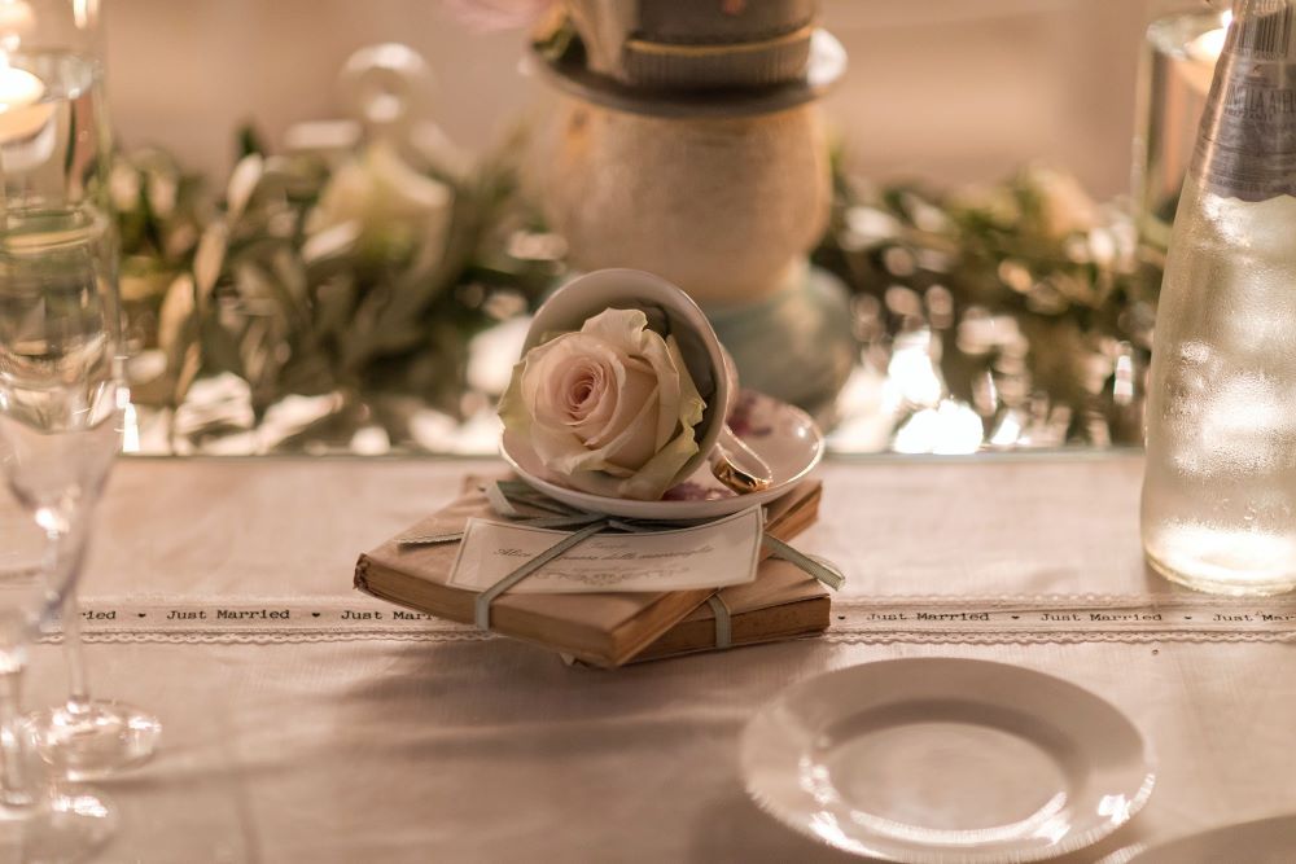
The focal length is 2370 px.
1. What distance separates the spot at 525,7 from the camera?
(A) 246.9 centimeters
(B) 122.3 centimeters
B
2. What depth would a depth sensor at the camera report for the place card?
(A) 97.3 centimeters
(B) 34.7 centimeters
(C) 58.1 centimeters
A
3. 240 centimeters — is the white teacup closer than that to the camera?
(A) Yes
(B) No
A
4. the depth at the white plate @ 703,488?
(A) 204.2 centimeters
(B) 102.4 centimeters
B
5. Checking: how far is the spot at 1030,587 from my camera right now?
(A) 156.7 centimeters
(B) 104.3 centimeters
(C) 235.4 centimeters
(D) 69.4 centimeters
B
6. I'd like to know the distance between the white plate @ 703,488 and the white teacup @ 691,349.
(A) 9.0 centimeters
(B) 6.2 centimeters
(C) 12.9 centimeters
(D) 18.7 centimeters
B
